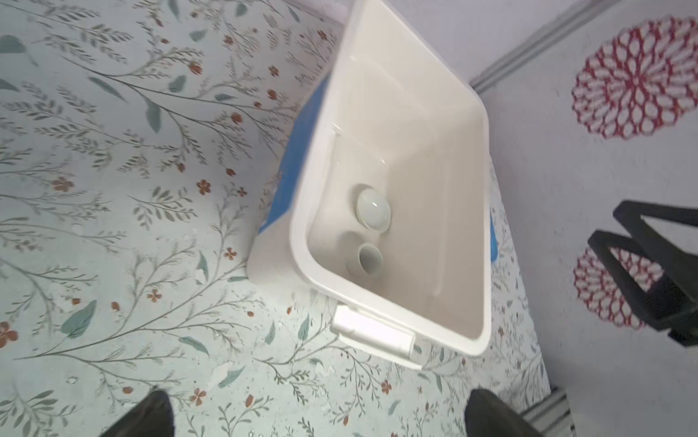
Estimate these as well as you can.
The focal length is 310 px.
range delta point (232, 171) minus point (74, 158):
0.099 metres
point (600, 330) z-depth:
0.692 metres
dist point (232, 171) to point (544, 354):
0.810 metres
